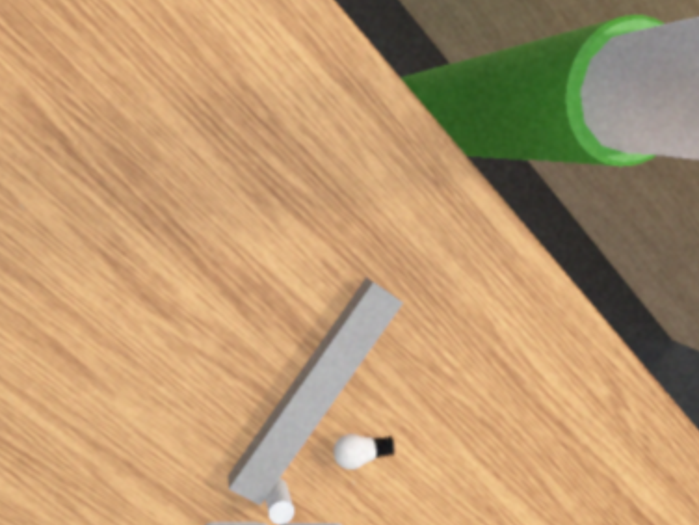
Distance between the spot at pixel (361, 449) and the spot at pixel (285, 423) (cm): 5.3 centimetres
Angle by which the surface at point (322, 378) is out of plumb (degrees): 89 degrees
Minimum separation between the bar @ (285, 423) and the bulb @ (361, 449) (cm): 2.2 centimetres
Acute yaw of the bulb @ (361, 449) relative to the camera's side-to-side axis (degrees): 2 degrees
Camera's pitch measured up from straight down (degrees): 16 degrees
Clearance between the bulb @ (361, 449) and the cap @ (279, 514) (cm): 3.7 centimetres
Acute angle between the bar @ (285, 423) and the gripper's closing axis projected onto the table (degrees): 55 degrees
